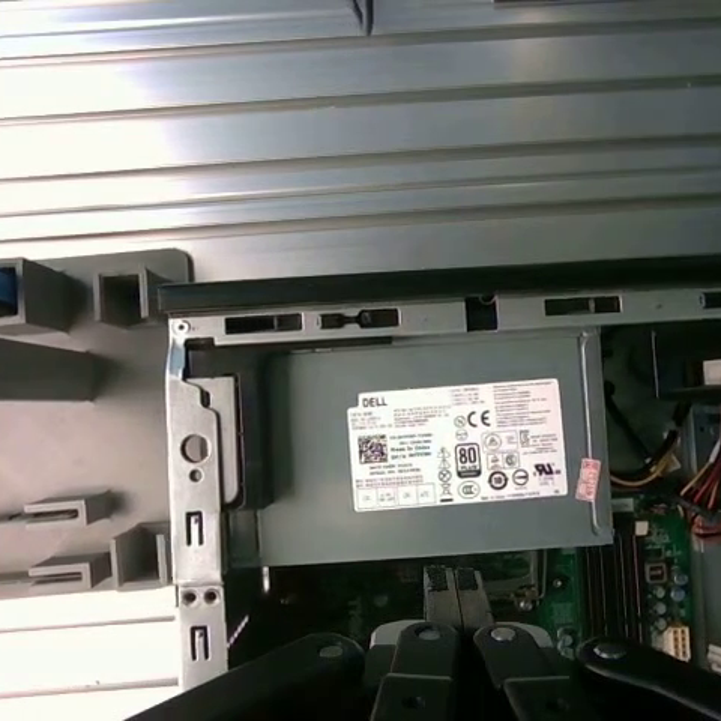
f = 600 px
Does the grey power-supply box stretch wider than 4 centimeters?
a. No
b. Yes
b.
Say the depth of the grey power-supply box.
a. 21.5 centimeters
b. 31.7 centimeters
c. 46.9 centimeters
a.
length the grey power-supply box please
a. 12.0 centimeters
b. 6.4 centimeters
a.
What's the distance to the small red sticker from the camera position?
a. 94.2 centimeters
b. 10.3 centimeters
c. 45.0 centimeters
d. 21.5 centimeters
d.
